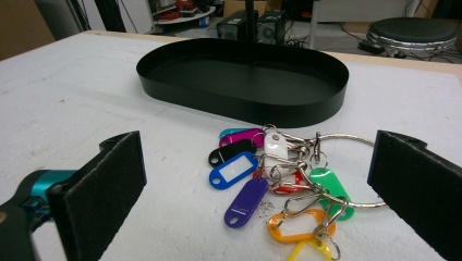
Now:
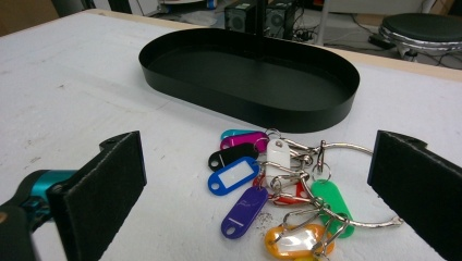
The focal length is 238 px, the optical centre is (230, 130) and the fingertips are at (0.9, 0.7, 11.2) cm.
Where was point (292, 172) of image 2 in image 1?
[290, 162]
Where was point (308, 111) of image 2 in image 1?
[302, 105]
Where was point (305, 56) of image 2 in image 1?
[296, 58]
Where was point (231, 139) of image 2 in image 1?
[229, 137]
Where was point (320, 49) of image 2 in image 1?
[310, 50]
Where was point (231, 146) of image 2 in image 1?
[230, 143]
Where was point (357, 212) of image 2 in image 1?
[356, 195]
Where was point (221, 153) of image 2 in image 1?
[220, 150]
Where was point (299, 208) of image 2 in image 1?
[299, 195]
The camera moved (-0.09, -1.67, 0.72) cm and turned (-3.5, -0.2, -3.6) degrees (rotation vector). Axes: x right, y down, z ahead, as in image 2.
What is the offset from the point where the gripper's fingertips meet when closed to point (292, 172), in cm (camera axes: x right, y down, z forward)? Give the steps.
Match in image 1: (290, 162)
Lens distortion: small
Corrected for the turn = (290, 162) rotated by (3.5, 0.2, 3.6) degrees = (289, 151)
Parallax in y = 151 − 172 = -21 px
Pixels from centre = 151 − 130 = 21 px
Depth = (focal length × move down − pixels from centre × move ahead) ÷ parallax = (238 × (-1.67) − 21 × 0.72) ÷ (-21) = (-397.46 − 15.12) ÷ (-21) = -412.58 ÷ (-21) = 19.6 cm
Right of the camera = (x − centre x) × depth ÷ focal length = (292 − 230) × 19.6 ÷ 238 = 5.1 cm
Down from the camera = (y − centre y) × depth ÷ focal length = (172 − 130) × 19.6 ÷ 238 = 3.5 cm
Offset = (right, down, depth) − fingertips = (5.1, 3.5, 19.6) − (0.9, 0.7, 11.2) = (4.2, 2.8, 8.4) cm
Between the fingers? no
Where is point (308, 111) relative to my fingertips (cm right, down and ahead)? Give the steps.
Match in image 1: (302, 105)
Lens distortion: small
Corrected for the turn = (302, 105) rotated by (3.5, 0.2, 3.6) degrees = (305, 95)
Parallax in y = 95 − 111 = -16 px
Pixels from centre = 95 − 130 = -35 px
Depth = (focal length × move down − pixels from centre × move ahead) ÷ parallax = (238 × (-1.67) − (-35) × 0.72) ÷ (-16) = (-397.46 − (-25.2)) ÷ (-16) = -372.26 ÷ (-16) = 23.3 cm
Right of the camera = (x − centre x) × depth ÷ focal length = (308 − 230) × 23.3 ÷ 238 = 7.6 cm
Down from the camera = (y − centre y) × depth ÷ focal length = (111 − 130) × 23.3 ÷ 238 = -1.9 cm
Offset = (right, down, depth) − fingertips = (7.6, -1.9, 23.3) − (0.9, 0.7, 11.2) = (6.7, -2.6, 12.1) cm
Between the fingers? no
